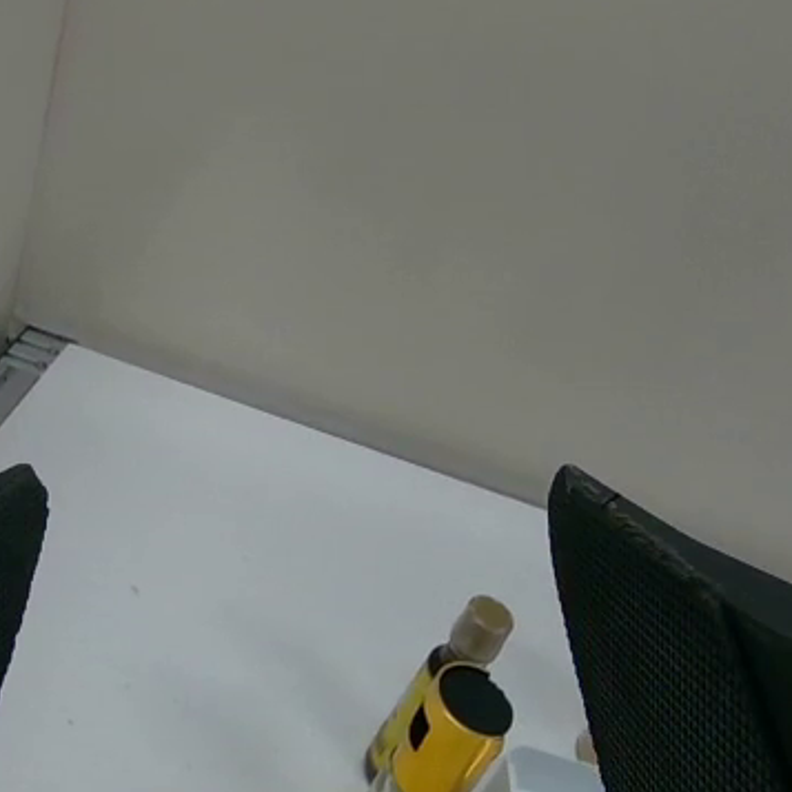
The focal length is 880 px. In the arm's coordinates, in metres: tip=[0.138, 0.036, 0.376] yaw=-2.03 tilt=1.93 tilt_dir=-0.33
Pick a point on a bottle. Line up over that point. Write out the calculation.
Bottle: pixel (462, 719)
Going straight down, the gripper lands: below the image
Gap right in the image ~ 0.137 m
Gap up in the image ~ 0.142 m
Image right, in the arm's axes = (cos(yaw), sin(yaw)) = (cos(-2.03), sin(-2.03)) = (-0.443, -0.896)
Image up, in the arm's axes = (-sin(yaw), cos(yaw)) = (0.896, -0.443)
Move = gap right * image right + gap up * image up = 0.137 * (-0.443, -0.896) + 0.142 * (0.896, -0.443) = (0.067, -0.186) m
New position = tip + move = (0.138, 0.036) + (0.067, -0.186) = (0.205, -0.150) m
Length of the move = sqrt(0.067**2 + (-0.186)**2) = 0.198 m
Lined up already (within 0.02 m)? 0.198 >= 0.02, so no
